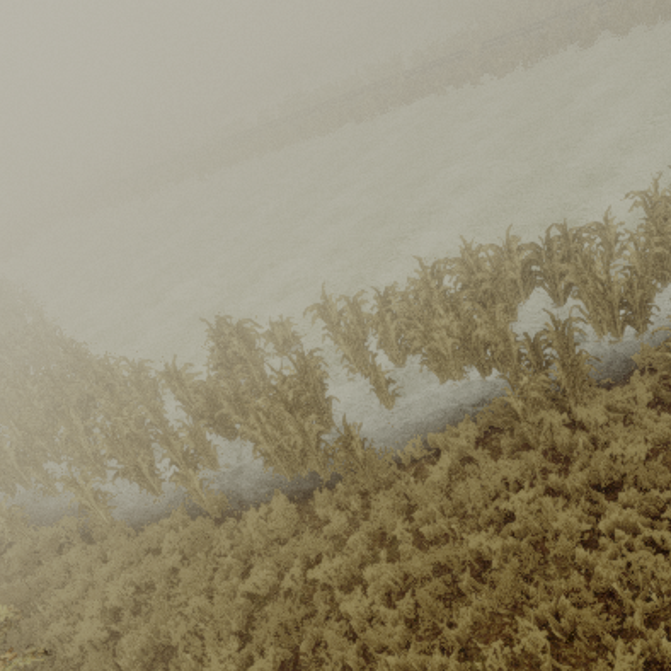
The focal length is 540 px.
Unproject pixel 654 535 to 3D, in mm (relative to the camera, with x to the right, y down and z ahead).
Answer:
(3898, 2424, 6806)

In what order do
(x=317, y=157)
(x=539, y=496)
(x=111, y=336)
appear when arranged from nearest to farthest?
(x=539, y=496) → (x=111, y=336) → (x=317, y=157)

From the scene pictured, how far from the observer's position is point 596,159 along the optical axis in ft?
58.1

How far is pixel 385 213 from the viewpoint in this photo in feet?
68.8

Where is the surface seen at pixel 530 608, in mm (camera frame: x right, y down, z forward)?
(2330, 3251, 6680)

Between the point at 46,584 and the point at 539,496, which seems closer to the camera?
the point at 539,496

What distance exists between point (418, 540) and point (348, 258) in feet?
39.9

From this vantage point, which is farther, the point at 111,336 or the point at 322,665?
the point at 111,336

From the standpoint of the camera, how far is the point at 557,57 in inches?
1102

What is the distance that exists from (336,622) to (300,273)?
13390mm

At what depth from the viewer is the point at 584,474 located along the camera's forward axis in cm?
783

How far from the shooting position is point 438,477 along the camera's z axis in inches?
340

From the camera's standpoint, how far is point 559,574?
7212 mm

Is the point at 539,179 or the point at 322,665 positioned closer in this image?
the point at 322,665

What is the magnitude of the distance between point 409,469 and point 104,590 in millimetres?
5465

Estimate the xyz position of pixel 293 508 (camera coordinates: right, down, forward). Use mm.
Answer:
(-713, 2904, 9348)

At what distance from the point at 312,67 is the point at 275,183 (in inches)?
1371

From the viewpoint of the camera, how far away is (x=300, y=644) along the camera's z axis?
25.6 ft

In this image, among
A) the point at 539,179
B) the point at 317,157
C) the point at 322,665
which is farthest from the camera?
the point at 317,157
